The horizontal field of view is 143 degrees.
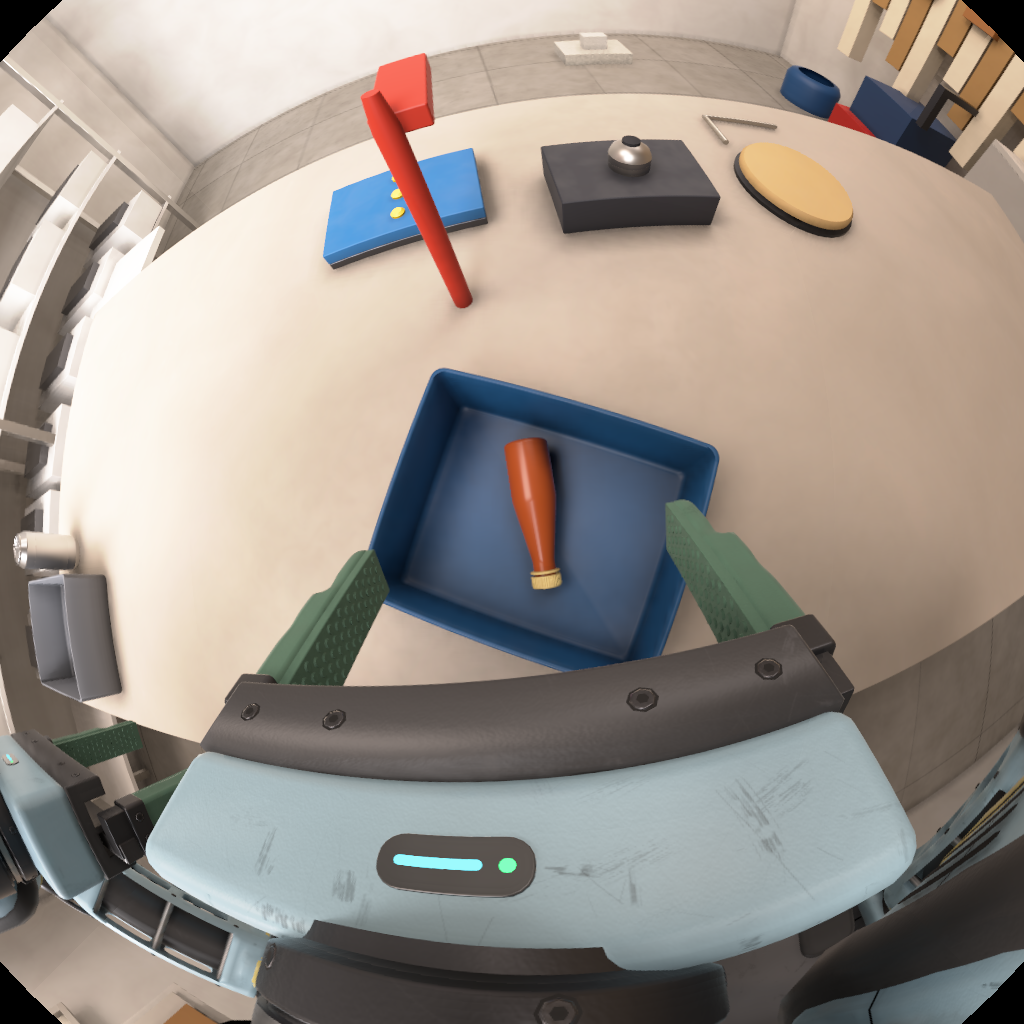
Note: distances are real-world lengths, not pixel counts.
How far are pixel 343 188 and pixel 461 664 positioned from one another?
60.8cm

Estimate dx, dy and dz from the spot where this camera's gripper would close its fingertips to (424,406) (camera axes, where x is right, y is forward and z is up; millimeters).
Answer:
(-68, 143, 93)

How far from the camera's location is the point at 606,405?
355mm

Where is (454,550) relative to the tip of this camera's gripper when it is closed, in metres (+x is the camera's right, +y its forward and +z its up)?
(-0.053, 0.203, -0.019)

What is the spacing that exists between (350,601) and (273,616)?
332 millimetres

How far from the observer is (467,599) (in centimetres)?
34.9

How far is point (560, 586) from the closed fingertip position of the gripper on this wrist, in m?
0.198

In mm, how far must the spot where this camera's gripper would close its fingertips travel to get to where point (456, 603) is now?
213

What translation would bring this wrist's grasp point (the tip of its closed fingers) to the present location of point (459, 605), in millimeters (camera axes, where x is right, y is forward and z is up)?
(-48, 195, -66)

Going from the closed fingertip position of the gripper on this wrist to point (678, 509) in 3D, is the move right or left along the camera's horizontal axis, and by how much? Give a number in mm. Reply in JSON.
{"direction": "right", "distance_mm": 55}

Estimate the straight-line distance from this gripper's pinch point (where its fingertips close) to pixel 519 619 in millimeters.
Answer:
205

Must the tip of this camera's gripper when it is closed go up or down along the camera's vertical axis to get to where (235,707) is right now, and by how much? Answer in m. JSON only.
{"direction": "down", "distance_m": 0.025}

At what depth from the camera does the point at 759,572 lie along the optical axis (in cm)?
9.2

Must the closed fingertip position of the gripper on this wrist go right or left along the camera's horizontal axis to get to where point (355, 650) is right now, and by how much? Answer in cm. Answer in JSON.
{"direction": "left", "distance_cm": 5.5}

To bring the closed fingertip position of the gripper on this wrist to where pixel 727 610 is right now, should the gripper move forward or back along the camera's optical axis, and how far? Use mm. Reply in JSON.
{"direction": "back", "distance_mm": 61}

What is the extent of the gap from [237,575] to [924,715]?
196.9 centimetres

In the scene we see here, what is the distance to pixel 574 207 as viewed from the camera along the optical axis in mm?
339

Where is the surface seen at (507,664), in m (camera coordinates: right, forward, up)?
(-0.004, 0.342, -0.133)

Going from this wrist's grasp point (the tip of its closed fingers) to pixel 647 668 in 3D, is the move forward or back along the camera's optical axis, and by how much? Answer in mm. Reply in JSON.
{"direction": "back", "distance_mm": 93}

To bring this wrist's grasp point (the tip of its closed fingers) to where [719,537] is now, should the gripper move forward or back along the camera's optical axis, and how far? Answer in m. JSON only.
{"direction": "back", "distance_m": 0.041}
